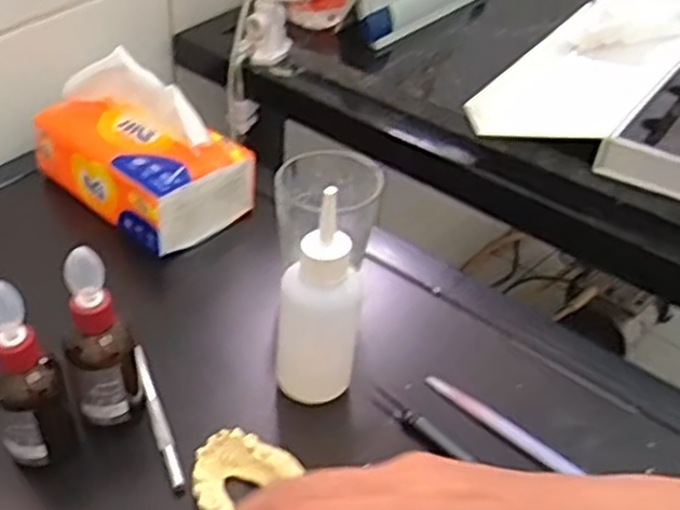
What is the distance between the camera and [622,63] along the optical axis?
2.193 ft

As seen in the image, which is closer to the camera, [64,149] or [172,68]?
[64,149]

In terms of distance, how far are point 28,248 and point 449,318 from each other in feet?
1.19

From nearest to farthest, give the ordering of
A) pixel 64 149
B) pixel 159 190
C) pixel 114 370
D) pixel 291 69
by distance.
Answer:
1. pixel 114 370
2. pixel 159 190
3. pixel 64 149
4. pixel 291 69

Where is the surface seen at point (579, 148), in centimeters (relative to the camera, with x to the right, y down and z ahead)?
(15.5, -7.0, 58.4)

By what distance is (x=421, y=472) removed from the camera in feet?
0.84

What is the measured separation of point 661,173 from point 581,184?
5.1cm

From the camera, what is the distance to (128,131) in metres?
0.61

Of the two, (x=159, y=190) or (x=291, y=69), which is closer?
(x=159, y=190)

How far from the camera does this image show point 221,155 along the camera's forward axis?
0.59 metres

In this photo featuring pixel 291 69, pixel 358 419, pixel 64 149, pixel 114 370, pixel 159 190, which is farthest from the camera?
pixel 291 69

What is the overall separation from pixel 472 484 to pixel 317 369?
0.23m

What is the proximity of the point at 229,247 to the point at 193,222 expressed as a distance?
0.07 m

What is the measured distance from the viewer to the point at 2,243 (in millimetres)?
647

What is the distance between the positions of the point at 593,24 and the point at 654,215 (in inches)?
7.29

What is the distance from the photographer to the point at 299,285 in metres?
0.44

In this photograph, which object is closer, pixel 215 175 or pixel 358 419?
pixel 358 419

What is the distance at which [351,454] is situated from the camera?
19.45 inches

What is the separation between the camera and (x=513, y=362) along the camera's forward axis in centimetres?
53.1

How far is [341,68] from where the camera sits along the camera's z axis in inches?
27.28

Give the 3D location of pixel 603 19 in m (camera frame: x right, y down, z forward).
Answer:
(0.193, -0.177, 0.673)

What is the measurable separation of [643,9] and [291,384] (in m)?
0.42

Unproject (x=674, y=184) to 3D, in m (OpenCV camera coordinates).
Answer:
(0.206, -0.041, 0.562)
